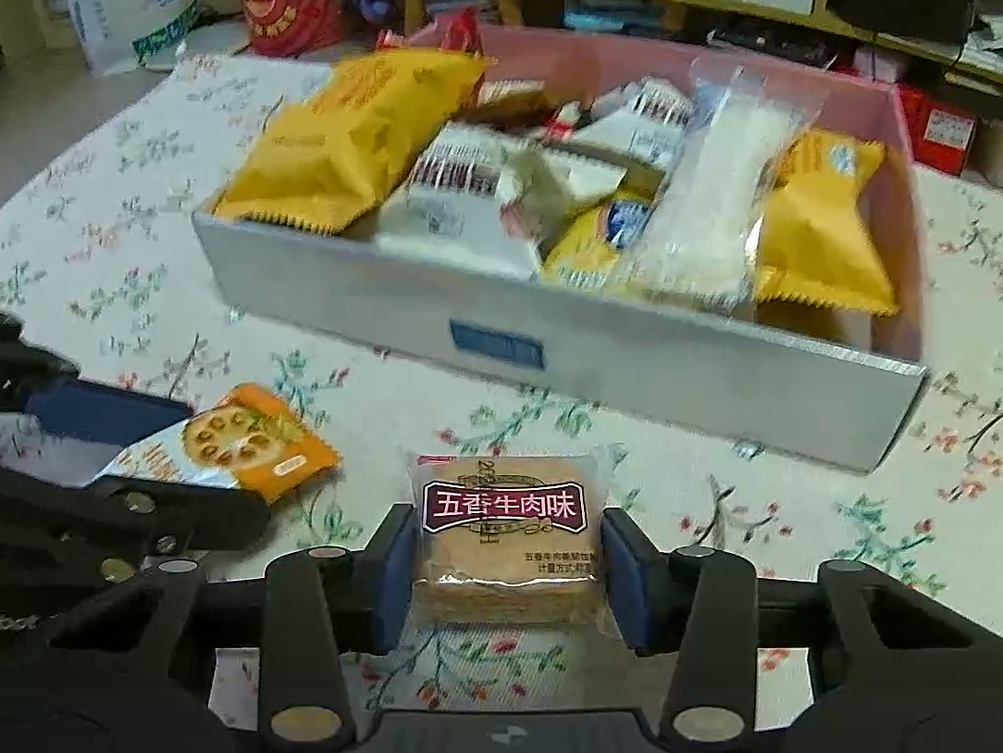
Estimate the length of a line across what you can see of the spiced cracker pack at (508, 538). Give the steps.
Real size ~ 3.6 cm
Endpoints: (508, 457), (508, 626)
Apparent size = 626 - 457 = 169 px
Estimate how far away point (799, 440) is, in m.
0.192
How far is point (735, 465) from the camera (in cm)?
19.8
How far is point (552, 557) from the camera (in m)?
0.130
